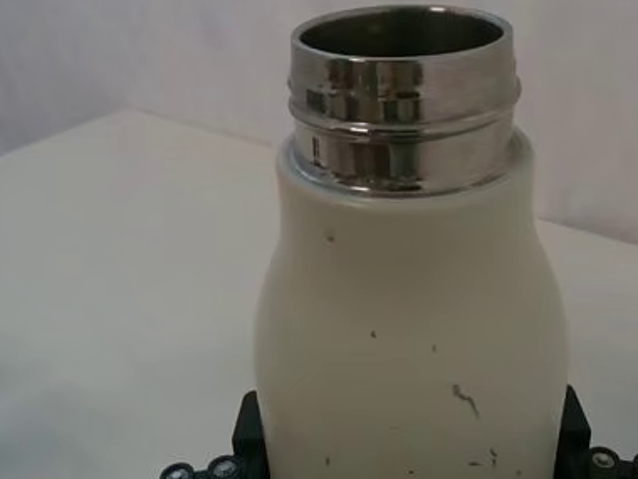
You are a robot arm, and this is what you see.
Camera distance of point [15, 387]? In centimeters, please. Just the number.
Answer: 39.1
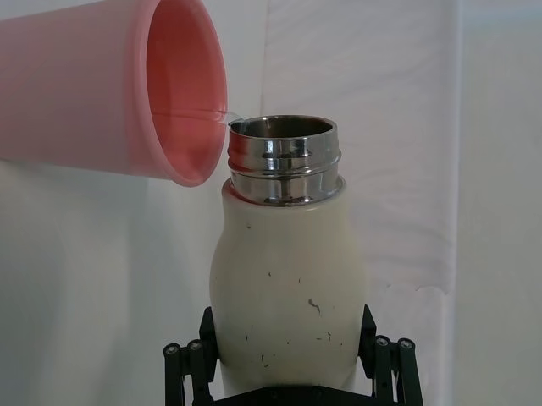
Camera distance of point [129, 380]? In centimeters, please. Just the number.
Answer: 22.4
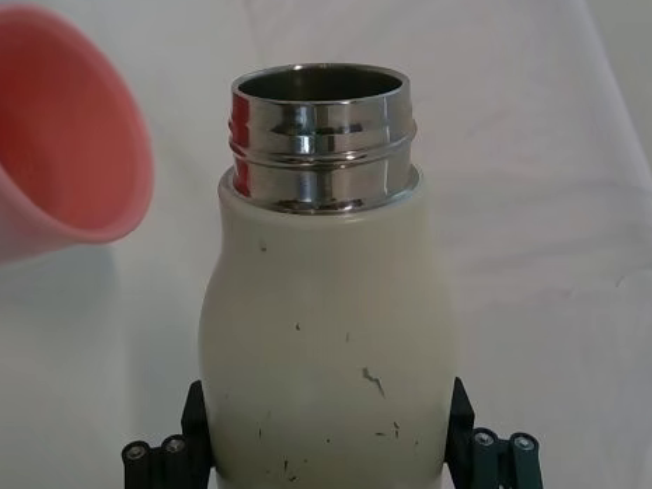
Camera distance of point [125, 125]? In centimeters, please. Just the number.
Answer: 17.5
